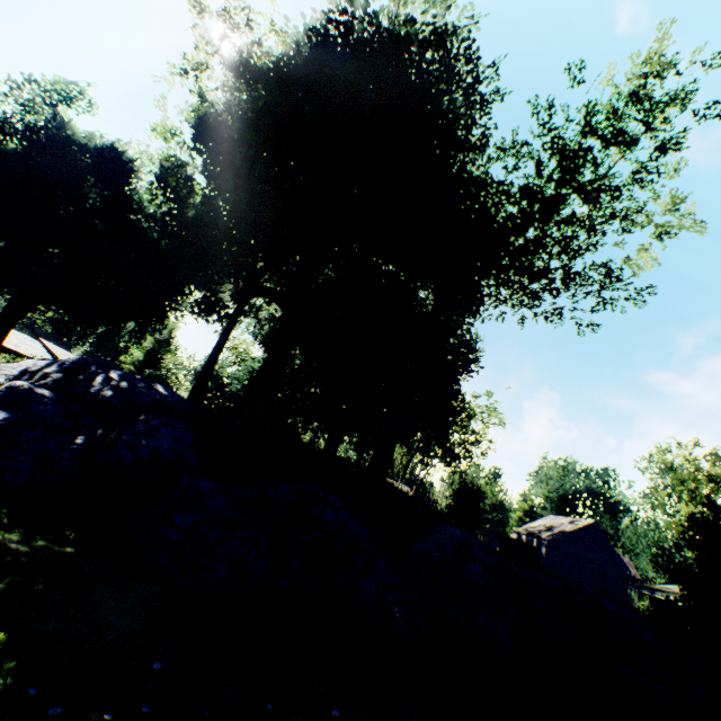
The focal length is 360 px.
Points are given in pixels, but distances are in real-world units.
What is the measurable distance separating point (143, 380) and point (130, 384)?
783 millimetres

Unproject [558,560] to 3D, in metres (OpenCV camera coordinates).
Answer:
(25.09, 25.38, 45.75)

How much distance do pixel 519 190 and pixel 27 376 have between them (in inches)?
645

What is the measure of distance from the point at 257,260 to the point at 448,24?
18.5 meters

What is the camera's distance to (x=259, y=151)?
2386 centimetres

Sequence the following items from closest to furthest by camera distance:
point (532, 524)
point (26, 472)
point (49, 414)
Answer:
point (26, 472) → point (49, 414) → point (532, 524)

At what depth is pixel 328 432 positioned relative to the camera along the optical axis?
148 feet

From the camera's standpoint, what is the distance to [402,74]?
18.4 m

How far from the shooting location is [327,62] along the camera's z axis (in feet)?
66.2

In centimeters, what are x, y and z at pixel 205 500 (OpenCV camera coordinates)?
(-308, 279, 716)

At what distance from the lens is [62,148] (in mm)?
31578

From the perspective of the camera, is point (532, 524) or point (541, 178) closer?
point (541, 178)

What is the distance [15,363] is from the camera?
31.9 feet

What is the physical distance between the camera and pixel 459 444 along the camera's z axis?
5572cm

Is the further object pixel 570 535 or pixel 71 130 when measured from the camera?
pixel 570 535

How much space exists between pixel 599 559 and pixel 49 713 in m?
58.8

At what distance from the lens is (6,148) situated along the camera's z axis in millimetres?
30094

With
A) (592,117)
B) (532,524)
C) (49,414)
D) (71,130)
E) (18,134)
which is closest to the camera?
(49,414)

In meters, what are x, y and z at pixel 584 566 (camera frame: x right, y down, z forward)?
(28.26, 25.98, 45.56)

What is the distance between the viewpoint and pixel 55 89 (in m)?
32.5

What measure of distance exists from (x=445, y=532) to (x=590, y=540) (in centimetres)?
4950

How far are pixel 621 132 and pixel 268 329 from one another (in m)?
30.2

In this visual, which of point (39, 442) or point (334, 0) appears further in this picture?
point (334, 0)
